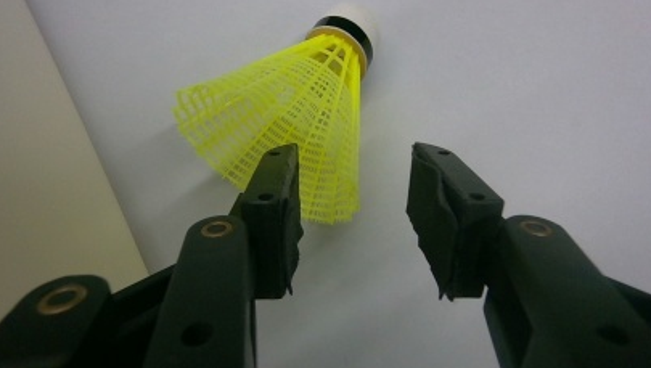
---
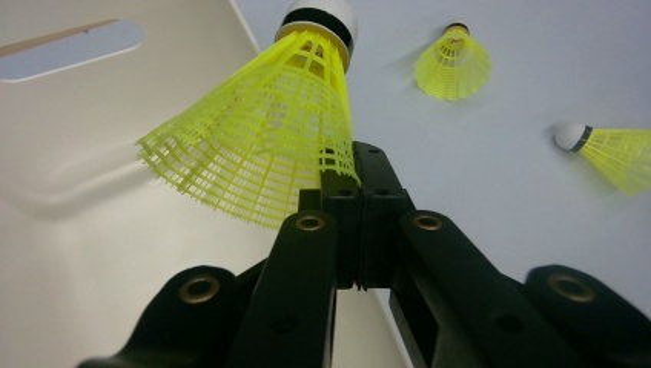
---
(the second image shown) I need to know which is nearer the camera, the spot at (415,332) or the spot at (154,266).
the spot at (415,332)
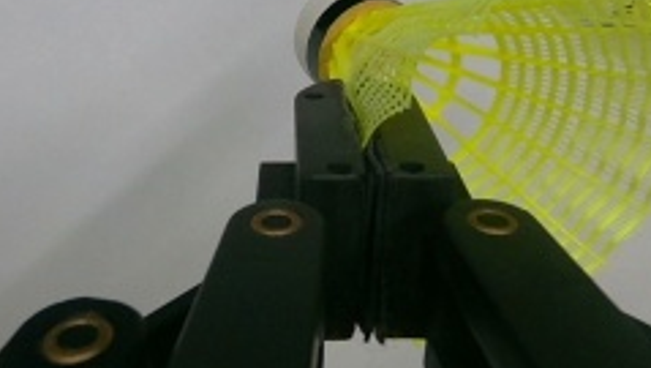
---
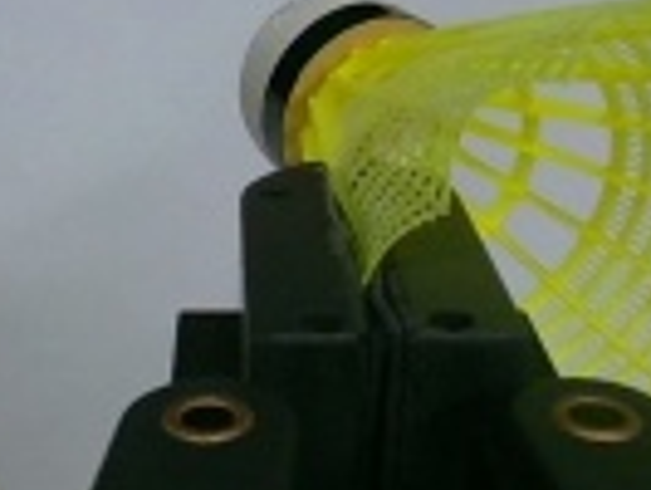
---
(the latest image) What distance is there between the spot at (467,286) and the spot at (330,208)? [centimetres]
approximately 2.1 centimeters
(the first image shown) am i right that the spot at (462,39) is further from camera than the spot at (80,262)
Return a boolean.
true
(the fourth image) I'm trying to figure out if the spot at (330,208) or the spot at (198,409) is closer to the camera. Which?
the spot at (198,409)
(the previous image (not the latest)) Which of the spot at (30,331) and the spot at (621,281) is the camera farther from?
the spot at (621,281)
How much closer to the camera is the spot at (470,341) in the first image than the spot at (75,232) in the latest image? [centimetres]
18.2 centimeters
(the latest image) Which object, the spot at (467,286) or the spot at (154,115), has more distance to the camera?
the spot at (154,115)
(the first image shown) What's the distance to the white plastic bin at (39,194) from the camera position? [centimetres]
approximately 13.7 centimeters
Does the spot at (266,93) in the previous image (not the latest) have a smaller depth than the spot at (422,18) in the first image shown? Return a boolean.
false
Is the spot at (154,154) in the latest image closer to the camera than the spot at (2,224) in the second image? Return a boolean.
false
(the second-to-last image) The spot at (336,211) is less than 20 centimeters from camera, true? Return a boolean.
true
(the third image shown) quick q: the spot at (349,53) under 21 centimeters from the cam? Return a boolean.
true
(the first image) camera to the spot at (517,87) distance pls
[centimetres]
approximately 15.3 centimeters
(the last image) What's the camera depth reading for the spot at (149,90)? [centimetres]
approximately 34.4 centimeters
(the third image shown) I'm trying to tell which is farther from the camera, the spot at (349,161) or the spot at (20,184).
the spot at (20,184)
